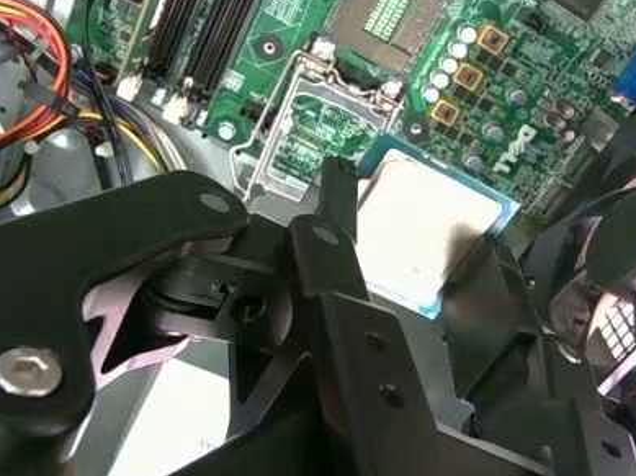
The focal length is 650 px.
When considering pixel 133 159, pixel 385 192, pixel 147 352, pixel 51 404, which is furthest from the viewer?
pixel 133 159

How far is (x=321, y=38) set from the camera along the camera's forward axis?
11.19 inches

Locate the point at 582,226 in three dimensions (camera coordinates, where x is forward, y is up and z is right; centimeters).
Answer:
(25.1, 0.5, 10.5)

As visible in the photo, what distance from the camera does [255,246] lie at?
0.371 ft

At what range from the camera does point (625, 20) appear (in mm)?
274

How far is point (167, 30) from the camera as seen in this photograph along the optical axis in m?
0.283

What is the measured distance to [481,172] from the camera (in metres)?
0.310

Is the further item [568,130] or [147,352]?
[568,130]

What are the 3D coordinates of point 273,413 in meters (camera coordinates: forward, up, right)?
(0.093, -0.025, -0.006)

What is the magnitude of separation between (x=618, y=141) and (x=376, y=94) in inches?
4.10

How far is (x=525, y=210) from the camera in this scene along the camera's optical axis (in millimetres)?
319

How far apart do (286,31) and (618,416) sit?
0.221 m

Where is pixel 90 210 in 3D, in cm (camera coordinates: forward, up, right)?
(9.4, 0.4, -3.2)

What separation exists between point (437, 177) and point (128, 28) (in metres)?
0.196

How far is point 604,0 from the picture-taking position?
10.64 inches

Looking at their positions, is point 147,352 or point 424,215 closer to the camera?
point 147,352

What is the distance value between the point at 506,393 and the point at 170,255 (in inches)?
2.66

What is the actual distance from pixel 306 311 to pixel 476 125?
22.7 centimetres

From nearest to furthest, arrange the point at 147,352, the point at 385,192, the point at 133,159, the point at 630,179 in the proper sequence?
1. the point at 147,352
2. the point at 385,192
3. the point at 630,179
4. the point at 133,159

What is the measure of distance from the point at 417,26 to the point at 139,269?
22.0 centimetres

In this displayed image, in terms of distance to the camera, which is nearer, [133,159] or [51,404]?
[51,404]

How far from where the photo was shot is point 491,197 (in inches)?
5.77

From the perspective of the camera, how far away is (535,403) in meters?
0.107
